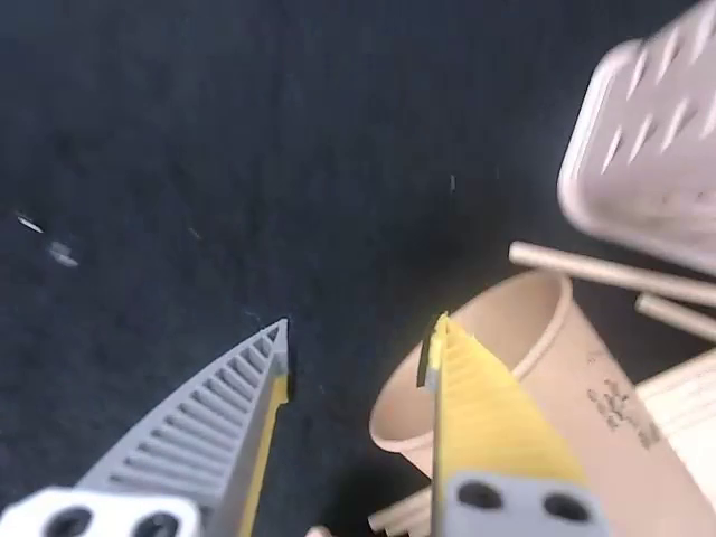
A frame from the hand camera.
point (x=389, y=20) distance from viewpoint (m) ... 0.18
point (x=215, y=138) distance from viewpoint (m) ... 0.19
point (x=274, y=156) distance from viewpoint (m) ... 0.19
point (x=608, y=64) distance from viewpoint (m) ... 0.17
point (x=492, y=63) distance from viewpoint (m) ... 0.18
point (x=515, y=52) distance from viewpoint (m) ... 0.18
point (x=556, y=197) distance to camera (m) ... 0.18
3D distance between point (x=608, y=64) and point (x=389, y=20) (m) ... 0.08
